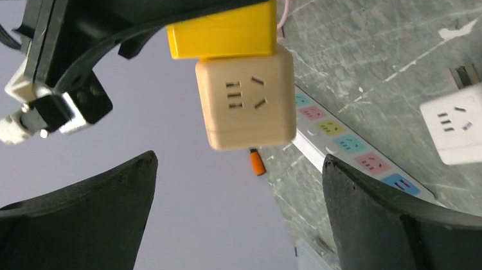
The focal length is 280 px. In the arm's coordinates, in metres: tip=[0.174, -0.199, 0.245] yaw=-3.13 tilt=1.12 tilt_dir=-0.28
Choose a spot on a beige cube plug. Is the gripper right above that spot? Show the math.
Beige cube plug: pixel (247, 88)
Spot straight below the gripper: (467, 85)
Error right in the image ≈ -0.026 m
Error up in the image ≈ 0.026 m
Image right, in the arm's axes = (cos(yaw), sin(yaw)) = (cos(-3.13), sin(-3.13)) = (-1.000, -0.012)
Image up, in the arm's axes = (-sin(yaw), cos(yaw)) = (0.012, -1.000)
Move = error right × image right + error up × image up = -0.026 × (-1.000, -0.012) + 0.026 × (0.012, -1.000) = (0.026, -0.026) m
Goal = tip + move = (0.174, -0.199) + (0.026, -0.026) = (0.200, -0.225) m
Length of the move = √(0.026² + (-0.026)²) = 0.037 m
Lined up (within 0.02 m)? 0.037 ≥ 0.02, so no
